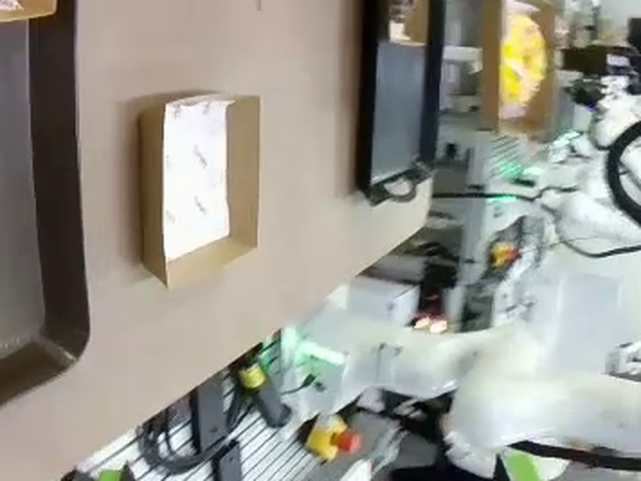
the empty paper-lined box seen at (198,184) depth value = 0.551 metres
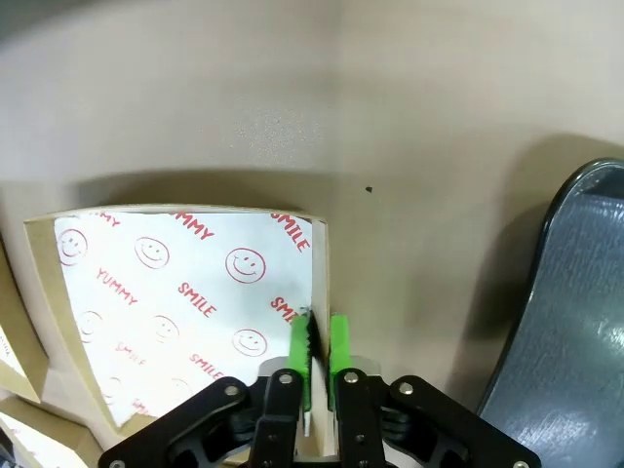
the box wall seen at (322,263) depth value = 0.134 metres
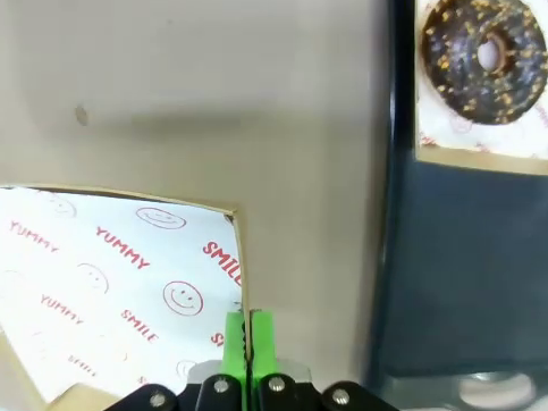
the table seen at (219,69) depth value = 0.274 metres
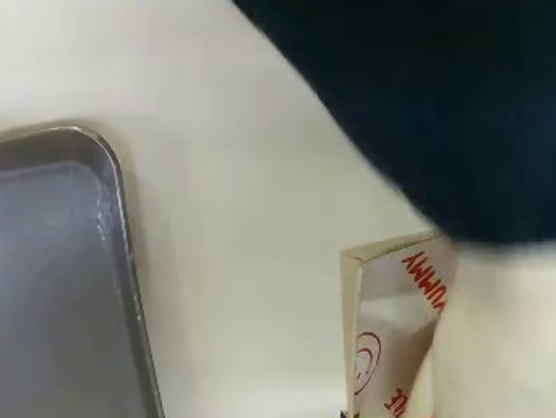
the spot at pixel (175,51) depth value = 0.320 metres
